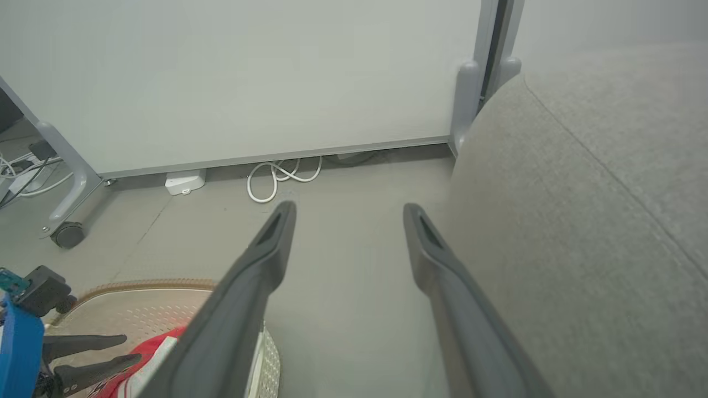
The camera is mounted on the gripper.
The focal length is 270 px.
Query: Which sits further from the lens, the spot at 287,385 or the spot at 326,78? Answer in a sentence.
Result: In this photo, of the spot at 326,78 and the spot at 287,385, the more distant one is the spot at 326,78.
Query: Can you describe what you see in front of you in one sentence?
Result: Between two dark gripper fingers I see a grey floor with a white panel on a wheeled frame, a white cable beneath it, a basket holding red and white cloth at the lower left, and a large grey upholstered object on the right.
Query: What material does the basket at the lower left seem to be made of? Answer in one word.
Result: Plastic
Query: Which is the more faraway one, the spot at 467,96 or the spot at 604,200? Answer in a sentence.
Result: For the spot at 467,96 versus the spot at 604,200, the deeper object is the spot at 467,96.
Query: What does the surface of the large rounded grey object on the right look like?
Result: It has a finely speckled, fabric-like texture with a seam running across it.
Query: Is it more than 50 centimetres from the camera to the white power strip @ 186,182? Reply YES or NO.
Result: YES
